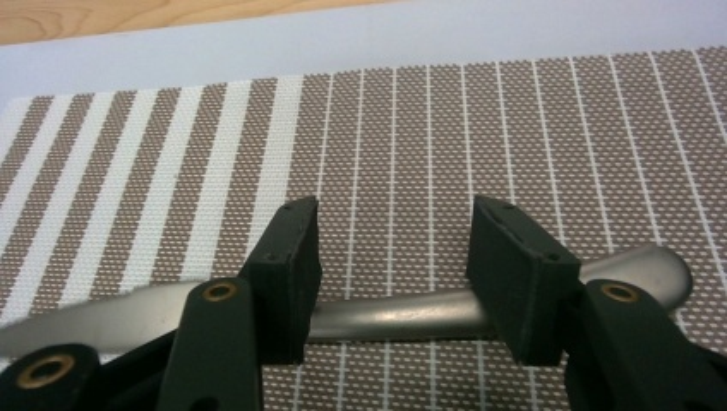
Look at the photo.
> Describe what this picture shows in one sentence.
A silver table knife lies across a brown and white striped woven placemat, with the dark fingers of a gripper positioned around its handle.
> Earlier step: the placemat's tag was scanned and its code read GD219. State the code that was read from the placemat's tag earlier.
GD219
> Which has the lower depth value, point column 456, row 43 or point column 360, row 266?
Point column 360, row 266
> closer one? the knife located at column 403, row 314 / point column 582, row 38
The knife located at column 403, row 314
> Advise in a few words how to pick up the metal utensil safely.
Grip it by the handle, not the blade.
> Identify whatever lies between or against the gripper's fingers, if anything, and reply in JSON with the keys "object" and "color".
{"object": "table knife", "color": "silver"}
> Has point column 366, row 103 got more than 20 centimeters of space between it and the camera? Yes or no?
No
